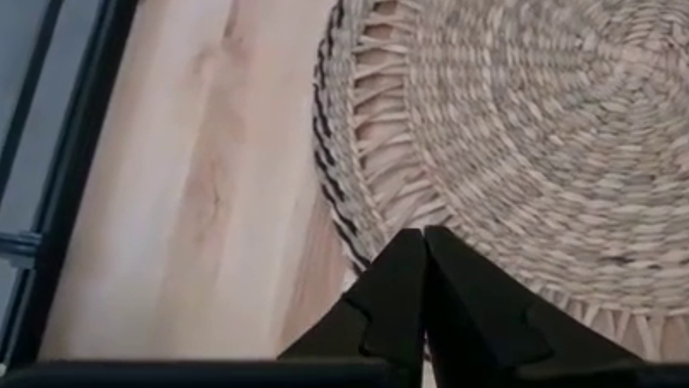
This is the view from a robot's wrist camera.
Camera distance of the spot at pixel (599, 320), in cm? 26 cm.
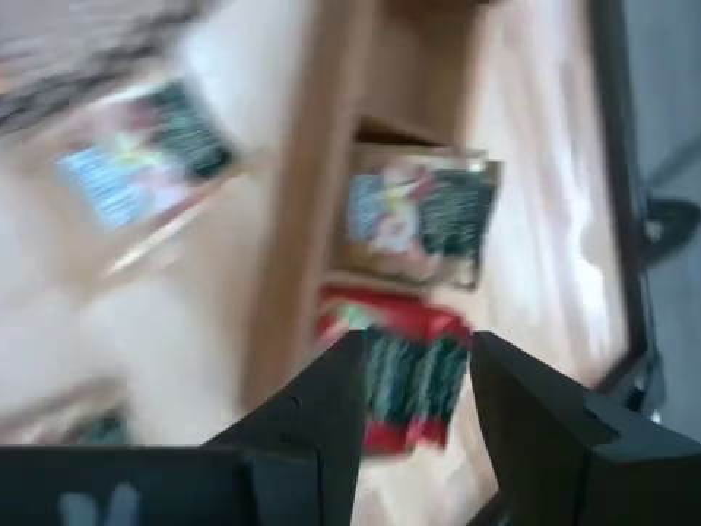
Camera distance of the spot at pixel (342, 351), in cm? 9 cm.
